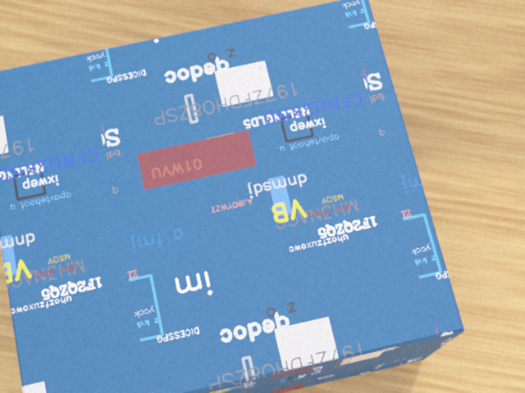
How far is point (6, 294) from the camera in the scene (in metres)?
0.353

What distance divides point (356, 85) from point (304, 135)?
24 millimetres

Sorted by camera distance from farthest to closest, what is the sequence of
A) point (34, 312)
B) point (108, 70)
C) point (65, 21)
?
1. point (65, 21)
2. point (108, 70)
3. point (34, 312)

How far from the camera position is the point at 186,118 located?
0.951ft

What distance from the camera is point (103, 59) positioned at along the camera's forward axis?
11.65 inches

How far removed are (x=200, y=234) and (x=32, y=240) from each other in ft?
0.168

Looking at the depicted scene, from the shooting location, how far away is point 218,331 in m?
0.270

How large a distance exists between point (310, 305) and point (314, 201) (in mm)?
33

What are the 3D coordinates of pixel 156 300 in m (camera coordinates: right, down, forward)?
(-0.032, 0.031, 0.273)

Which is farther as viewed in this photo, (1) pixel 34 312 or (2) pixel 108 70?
(2) pixel 108 70

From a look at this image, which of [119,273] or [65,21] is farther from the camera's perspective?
[65,21]

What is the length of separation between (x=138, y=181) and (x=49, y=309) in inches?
1.86

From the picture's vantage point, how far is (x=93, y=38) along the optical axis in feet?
1.258

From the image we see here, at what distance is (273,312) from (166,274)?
0.034 meters

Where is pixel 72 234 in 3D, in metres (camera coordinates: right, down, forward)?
(-0.058, 0.012, 0.279)

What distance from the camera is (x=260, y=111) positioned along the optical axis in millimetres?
290

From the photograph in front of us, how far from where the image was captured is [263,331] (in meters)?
0.270

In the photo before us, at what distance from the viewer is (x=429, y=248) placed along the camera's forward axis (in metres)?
0.277

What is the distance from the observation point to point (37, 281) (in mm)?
275

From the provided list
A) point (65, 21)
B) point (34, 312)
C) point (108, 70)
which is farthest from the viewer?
point (65, 21)

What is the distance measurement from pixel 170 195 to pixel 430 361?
4.99 inches

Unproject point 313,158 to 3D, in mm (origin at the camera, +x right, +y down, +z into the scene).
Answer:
(16, -12, 286)
